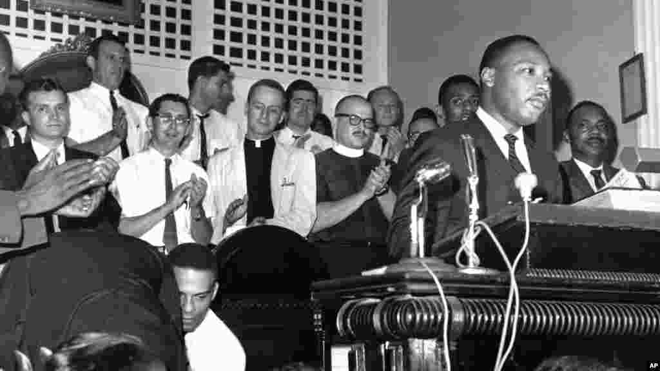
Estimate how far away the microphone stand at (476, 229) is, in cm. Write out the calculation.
Opposite edges: (467, 176), (486, 274)
Physical span across the line of sight ~ 29.0 cm
Span in pixels = sqrt((486 - 467)**2 + (274 - 176)**2) = 100 px
Focal length ~ 990 px
Depth = focal length * physical span / span in pixels = 990 * 29.0 / 100 = 287.1 cm
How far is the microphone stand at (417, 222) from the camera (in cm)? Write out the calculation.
Opposite edges: (418, 172), (418, 271)
Physical span across the line of sight ~ 29.0 cm
Span in pixels = 271 - 172 = 99 px
Depth = focal length * physical span / span in pixels = 990 * 29.0 / 99 = 290.0 cm
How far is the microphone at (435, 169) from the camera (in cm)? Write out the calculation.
Opposite edges: (414, 180), (448, 163)
Physical span across the line of sight ~ 11.5 cm
Span in pixels = sqrt((448 - 414)**2 + (180 - 163)**2) = 38 px
Depth = focal length * physical span / span in pixels = 990 * 11.5 / 38 = 299.6 cm
